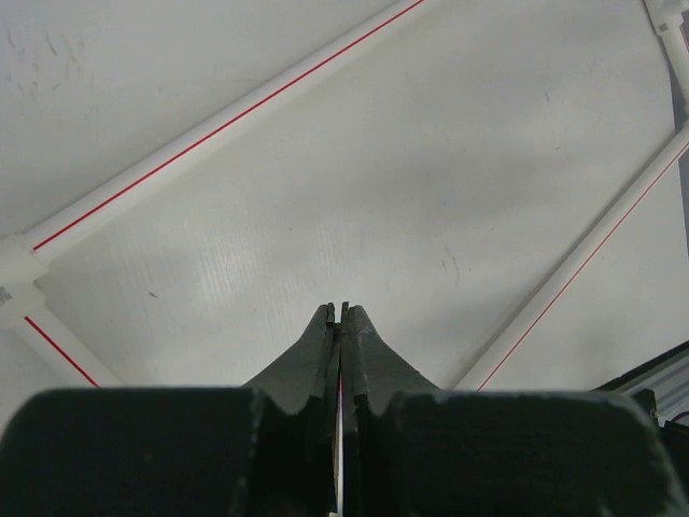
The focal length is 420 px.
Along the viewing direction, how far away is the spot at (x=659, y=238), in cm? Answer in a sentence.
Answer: The distance from the camera to the spot at (x=659, y=238) is 65.0cm.
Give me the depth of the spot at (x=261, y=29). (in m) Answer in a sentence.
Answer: Relative to the camera, the spot at (x=261, y=29) sits at a depth of 0.381m.
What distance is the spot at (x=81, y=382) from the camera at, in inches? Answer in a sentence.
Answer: Along the camera's viewing axis, the spot at (x=81, y=382) is 12.4in out.
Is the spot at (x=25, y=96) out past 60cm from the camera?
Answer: nope
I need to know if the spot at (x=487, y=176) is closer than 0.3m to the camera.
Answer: nope
